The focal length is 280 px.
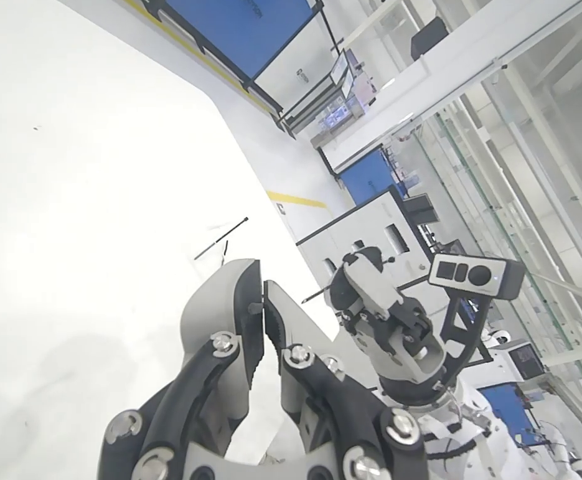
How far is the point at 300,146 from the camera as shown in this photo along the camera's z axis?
304.4 centimetres

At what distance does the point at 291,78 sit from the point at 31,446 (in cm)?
289.6

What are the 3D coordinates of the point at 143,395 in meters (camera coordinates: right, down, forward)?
(-0.114, 0.120, 0.188)

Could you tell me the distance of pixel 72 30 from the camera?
325 millimetres

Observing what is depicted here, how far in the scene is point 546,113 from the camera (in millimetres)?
3502

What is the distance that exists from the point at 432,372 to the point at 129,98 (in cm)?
45.6

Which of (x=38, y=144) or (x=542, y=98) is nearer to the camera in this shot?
(x=38, y=144)

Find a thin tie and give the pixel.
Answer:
[221, 238]

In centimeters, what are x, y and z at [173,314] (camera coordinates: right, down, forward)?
(-11.5, 7.4, 24.9)

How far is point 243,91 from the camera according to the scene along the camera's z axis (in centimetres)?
246.0

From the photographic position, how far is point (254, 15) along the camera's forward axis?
2035mm

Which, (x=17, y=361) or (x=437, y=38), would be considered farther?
(x=437, y=38)

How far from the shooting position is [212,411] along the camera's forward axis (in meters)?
0.07

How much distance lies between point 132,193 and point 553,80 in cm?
450.7

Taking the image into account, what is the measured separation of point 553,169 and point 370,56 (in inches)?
94.80

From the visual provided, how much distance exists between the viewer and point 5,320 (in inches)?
5.54

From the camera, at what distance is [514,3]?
8.254 feet

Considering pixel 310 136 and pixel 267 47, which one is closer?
pixel 267 47
